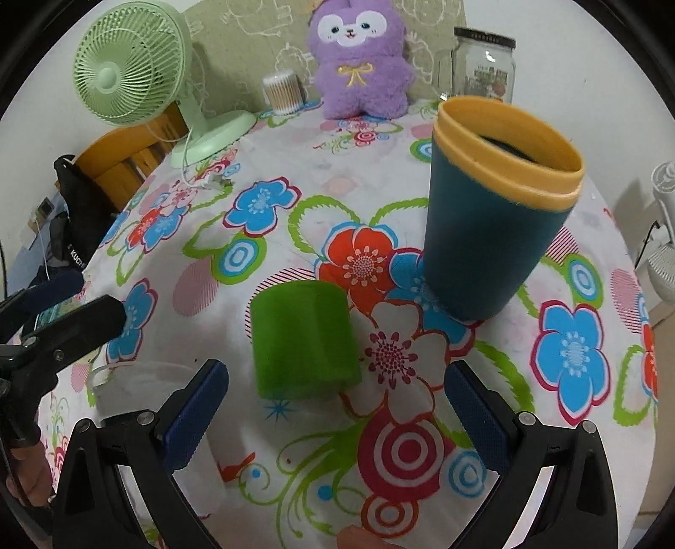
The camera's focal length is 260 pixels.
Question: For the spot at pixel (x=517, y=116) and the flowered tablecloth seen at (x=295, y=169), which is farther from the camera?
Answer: the flowered tablecloth seen at (x=295, y=169)

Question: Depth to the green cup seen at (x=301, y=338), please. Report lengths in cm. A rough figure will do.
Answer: 11 centimetres

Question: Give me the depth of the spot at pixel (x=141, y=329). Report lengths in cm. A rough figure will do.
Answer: 18 centimetres

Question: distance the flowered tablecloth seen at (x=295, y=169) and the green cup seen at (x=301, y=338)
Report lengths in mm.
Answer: 211 millimetres

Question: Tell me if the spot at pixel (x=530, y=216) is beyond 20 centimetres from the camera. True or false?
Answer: false

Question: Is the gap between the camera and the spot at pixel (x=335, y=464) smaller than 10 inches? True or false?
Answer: true

